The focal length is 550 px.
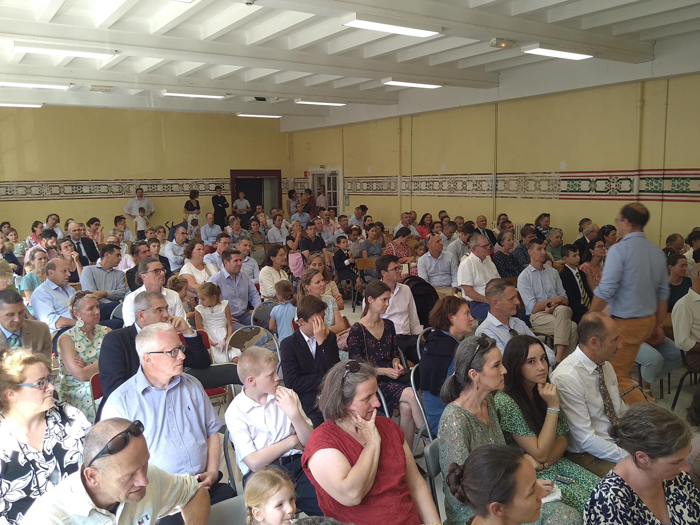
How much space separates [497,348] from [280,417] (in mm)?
1077

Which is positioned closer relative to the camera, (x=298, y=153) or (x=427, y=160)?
(x=427, y=160)

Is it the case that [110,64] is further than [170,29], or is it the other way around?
[110,64]

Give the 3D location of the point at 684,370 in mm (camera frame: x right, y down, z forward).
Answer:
(3139, 1011, 5156)

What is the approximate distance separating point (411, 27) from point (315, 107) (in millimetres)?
8765

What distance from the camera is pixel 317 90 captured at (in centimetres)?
1087

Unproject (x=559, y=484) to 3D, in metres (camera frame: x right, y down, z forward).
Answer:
(0.95, 1.01, 2.49)

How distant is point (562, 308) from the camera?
5.02 meters

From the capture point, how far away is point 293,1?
15.9 feet

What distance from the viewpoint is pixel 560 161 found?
9.34 metres

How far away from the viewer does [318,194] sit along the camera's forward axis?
15.6m

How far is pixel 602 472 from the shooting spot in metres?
2.70

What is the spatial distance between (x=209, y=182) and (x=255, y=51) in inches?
332

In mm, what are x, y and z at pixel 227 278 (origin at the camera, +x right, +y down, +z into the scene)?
(-1217, 161, 5461)

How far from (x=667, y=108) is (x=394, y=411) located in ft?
22.3

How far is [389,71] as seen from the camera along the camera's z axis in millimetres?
8430

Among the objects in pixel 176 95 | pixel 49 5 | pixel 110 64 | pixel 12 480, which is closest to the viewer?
pixel 12 480

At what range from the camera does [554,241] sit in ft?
24.6

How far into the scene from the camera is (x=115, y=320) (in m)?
4.79

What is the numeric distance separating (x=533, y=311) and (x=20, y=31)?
19.8ft

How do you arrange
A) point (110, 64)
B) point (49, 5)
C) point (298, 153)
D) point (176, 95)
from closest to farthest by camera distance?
point (49, 5)
point (110, 64)
point (176, 95)
point (298, 153)

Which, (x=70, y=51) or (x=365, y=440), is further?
(x=70, y=51)

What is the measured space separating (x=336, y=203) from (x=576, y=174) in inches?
286
